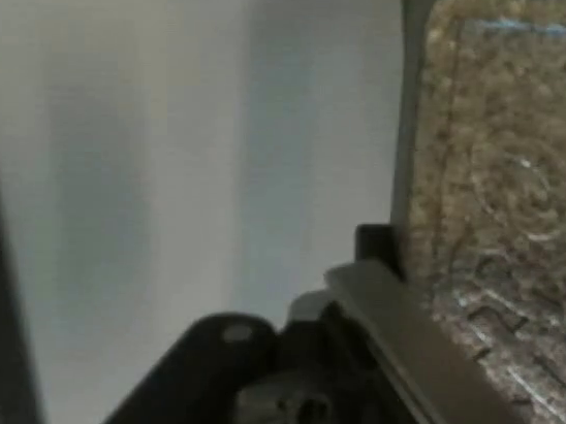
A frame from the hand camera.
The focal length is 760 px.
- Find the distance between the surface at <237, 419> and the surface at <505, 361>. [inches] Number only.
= 2.5
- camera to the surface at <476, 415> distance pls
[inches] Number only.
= 3.5
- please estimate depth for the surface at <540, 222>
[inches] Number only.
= 5.4
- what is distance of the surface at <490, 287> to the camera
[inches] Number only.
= 5.5
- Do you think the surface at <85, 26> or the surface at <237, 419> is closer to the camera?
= surface at <237, 419>
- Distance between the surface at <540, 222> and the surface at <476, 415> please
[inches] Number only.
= 2.3
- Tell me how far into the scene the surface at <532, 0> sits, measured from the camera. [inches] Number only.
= 5.0
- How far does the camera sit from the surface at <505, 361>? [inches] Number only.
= 5.6
